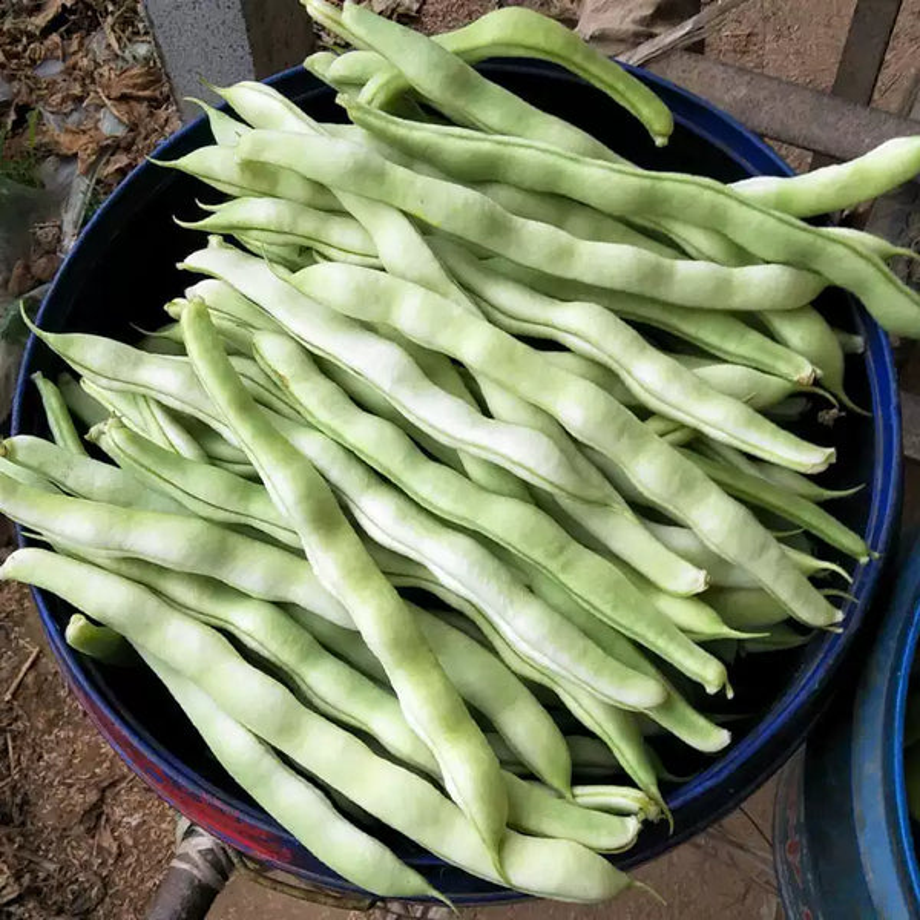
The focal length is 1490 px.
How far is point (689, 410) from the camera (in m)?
0.498
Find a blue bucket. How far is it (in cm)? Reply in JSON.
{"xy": [767, 681], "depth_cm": 54.3}
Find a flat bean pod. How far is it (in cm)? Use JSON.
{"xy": [532, 236], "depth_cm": 50.8}
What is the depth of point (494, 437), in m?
0.486
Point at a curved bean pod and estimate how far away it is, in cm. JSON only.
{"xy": [402, 528], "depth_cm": 49.2}
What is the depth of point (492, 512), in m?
0.487
